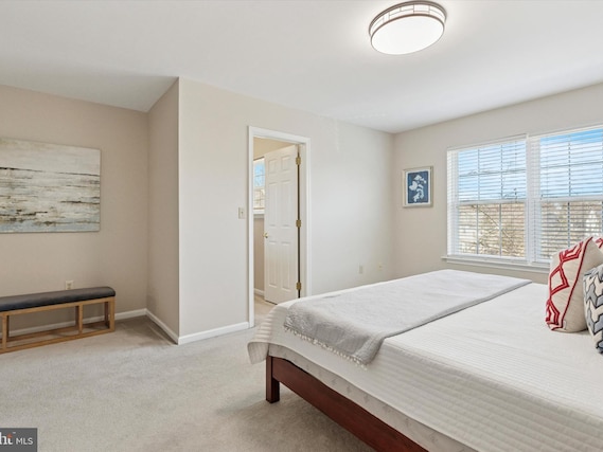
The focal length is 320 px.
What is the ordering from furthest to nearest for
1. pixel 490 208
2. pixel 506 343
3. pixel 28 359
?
pixel 490 208
pixel 28 359
pixel 506 343

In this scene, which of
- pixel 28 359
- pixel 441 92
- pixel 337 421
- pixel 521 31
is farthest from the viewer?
pixel 441 92

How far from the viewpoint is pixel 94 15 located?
2.05m

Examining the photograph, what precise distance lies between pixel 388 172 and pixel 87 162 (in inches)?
153

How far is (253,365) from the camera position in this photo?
8.14 ft

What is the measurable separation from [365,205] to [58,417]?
3786mm

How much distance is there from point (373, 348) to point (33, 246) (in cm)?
359

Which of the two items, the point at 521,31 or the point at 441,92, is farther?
the point at 441,92

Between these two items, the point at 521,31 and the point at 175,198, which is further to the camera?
the point at 175,198

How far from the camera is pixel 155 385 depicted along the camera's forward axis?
86.3 inches

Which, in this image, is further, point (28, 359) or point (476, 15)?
point (28, 359)

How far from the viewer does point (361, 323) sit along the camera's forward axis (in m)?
1.48

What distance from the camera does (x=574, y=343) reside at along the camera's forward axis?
49.9 inches

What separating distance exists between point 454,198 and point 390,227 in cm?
99

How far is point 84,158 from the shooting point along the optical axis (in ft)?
11.5

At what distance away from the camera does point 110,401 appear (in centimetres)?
200

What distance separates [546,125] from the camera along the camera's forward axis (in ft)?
11.1

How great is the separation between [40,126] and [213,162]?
1832 mm

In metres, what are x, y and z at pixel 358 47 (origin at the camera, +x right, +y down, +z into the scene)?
(0.44, -1.36, 2.42)

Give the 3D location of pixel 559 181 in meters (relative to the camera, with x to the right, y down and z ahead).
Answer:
(2.72, -0.47, 3.36)

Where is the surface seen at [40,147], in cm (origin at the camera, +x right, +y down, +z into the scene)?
(-264, -79, 325)

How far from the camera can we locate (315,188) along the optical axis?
398cm

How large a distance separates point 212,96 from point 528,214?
3626 mm
